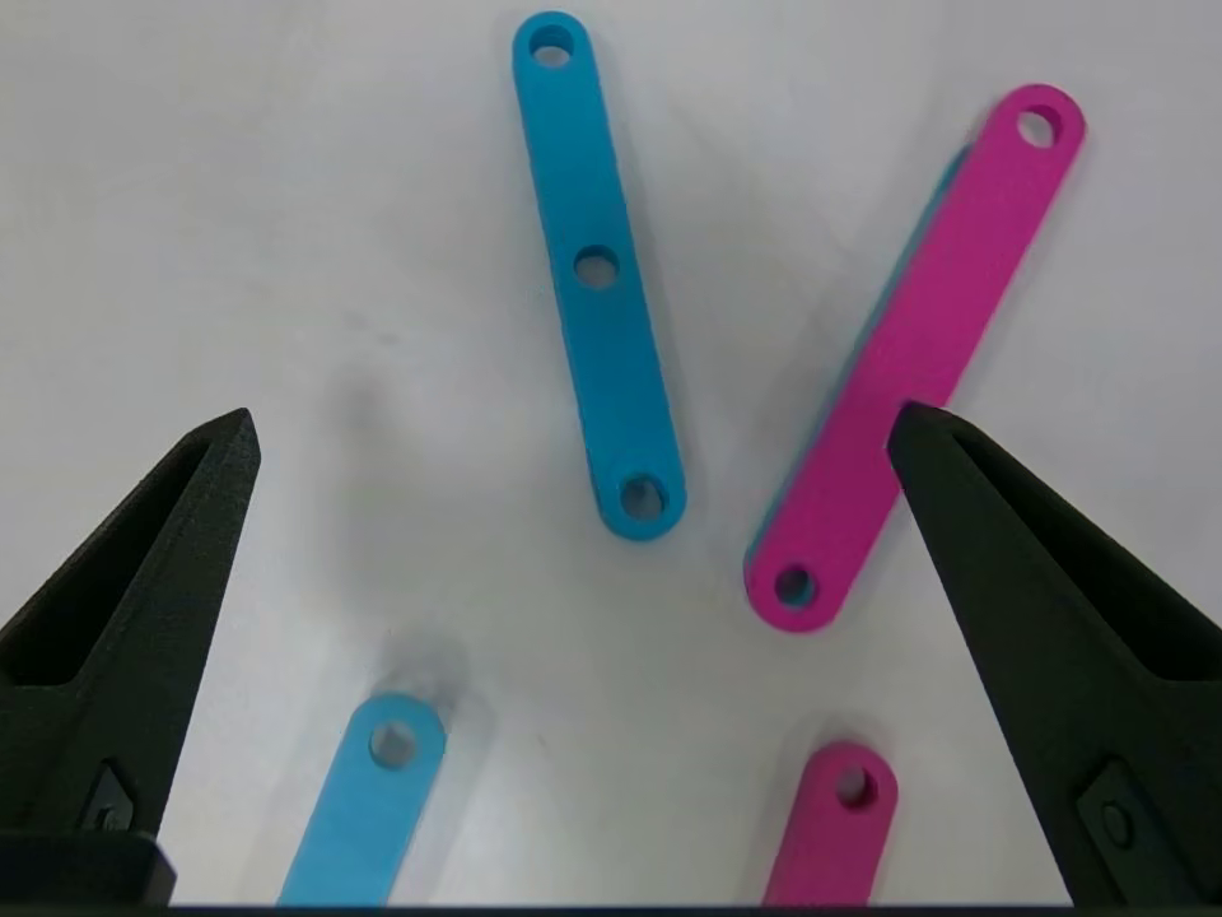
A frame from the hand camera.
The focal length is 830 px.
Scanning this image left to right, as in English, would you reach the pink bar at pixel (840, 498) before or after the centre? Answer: after
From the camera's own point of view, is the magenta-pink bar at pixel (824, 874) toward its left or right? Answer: right
